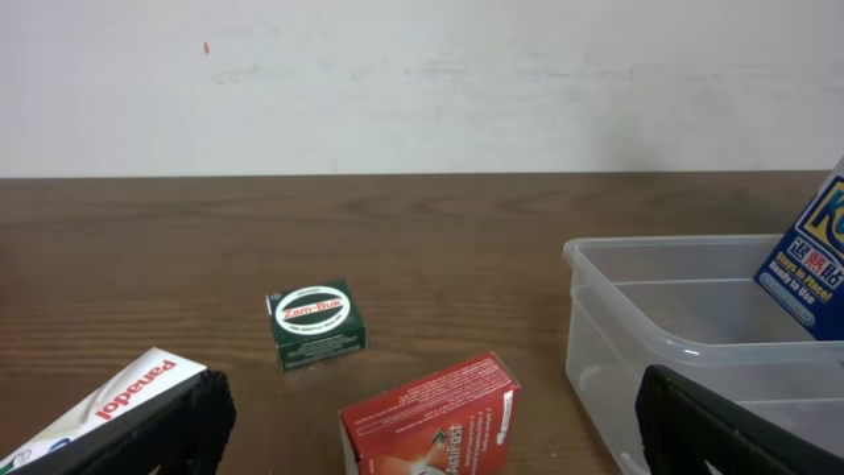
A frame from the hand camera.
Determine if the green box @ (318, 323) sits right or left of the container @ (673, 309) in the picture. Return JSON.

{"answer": "left"}

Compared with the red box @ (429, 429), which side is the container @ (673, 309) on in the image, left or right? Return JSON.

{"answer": "right"}

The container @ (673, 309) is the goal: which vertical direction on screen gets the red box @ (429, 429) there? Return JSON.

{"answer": "up"}

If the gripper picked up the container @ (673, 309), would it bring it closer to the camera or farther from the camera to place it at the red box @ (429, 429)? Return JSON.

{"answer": "closer"}

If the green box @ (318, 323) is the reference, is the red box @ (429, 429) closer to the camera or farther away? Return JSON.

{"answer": "closer"}

